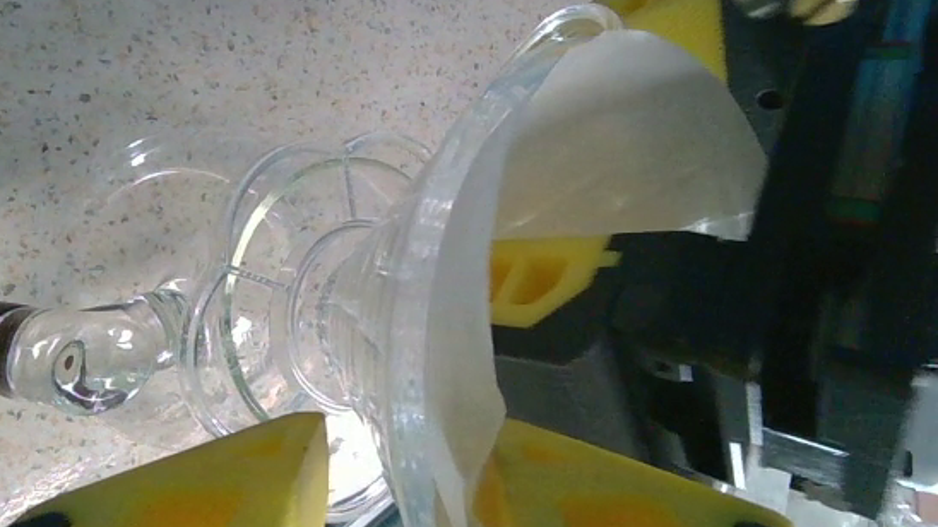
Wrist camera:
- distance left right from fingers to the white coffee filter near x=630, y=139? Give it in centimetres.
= 4.5 to the right
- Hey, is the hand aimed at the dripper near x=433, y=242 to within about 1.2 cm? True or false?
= false
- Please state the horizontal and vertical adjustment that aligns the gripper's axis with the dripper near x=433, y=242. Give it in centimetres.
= 0.4 to the right, 2.8 up
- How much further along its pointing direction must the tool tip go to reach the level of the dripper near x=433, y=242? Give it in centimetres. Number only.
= 1.0
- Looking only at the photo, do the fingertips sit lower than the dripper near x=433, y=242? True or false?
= true
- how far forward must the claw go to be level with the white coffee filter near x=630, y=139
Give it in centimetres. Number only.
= 5.6
